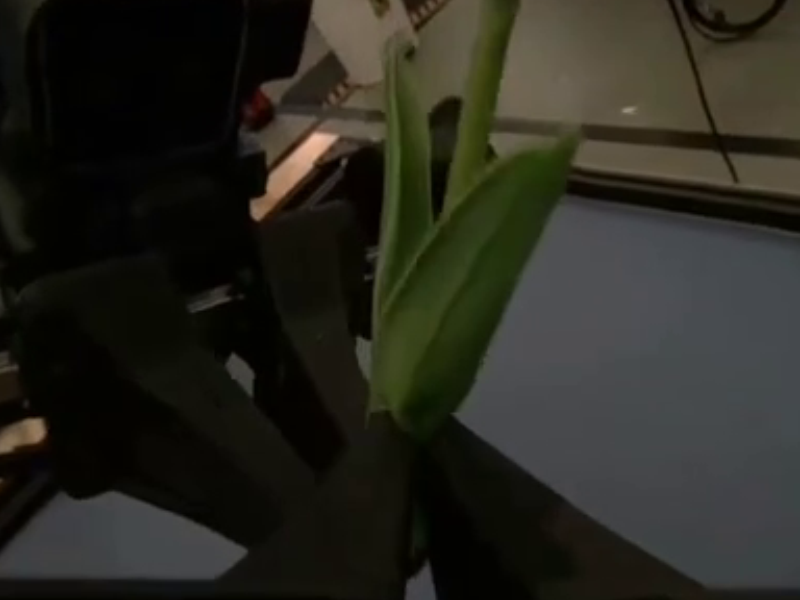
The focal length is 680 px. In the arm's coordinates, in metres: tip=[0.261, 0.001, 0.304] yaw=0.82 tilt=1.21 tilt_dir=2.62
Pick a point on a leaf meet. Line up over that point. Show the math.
Leaf meet: pixel (407, 415)
Spot straight below the gripper: (420, 440)
Offset right in the image ≈ 0.003 m
Offset up in the image ≈ -0.004 m
Image right, in the arm's axes = (cos(yaw), sin(yaw)) = (cos(0.82), sin(0.82)) = (0.682, 0.731)
Image up, in the arm's axes = (-sin(yaw), cos(yaw)) = (-0.731, 0.682)
Move = offset right × image right + offset up × image up = 0.003 × (0.682, 0.731) + (-0.004) × (-0.731, 0.682) = (0.005, -0.001) m
Goal = tip + move = (0.261, 0.001) + (0.005, -0.001) = (0.266, 0.000) m
Length of the move = √(0.005² + (-0.001)²) = 0.005 m
Already lined up (within 0.02 m)? 0.005 < 0.02, so yes
